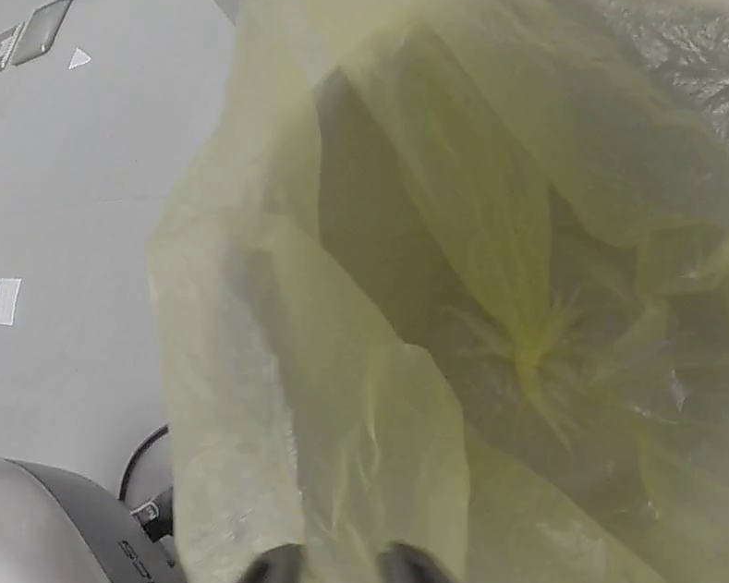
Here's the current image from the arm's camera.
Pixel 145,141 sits 51.6 cm from the camera.
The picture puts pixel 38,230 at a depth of 55.3 cm.
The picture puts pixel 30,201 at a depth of 57.6 cm.
